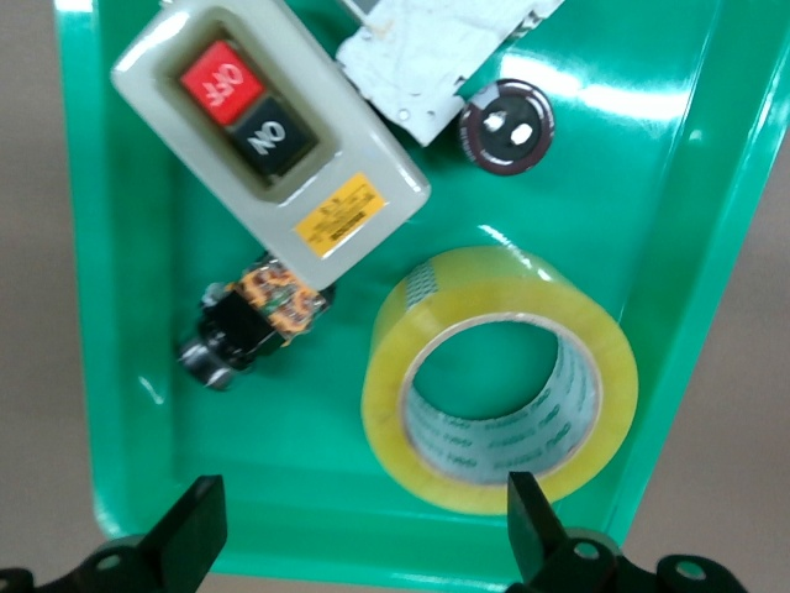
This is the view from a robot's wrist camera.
From the jaws, how far left or right is the green tray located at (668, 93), in centimetres?
12.3 to the right
What distance lies between the tape located at (446, 457) and the tips of the gripper, in centimetres? Number only.
6.3
fingertips to the green tray, forward component along the gripper's axis only, in centimetres? Number only.
4.7
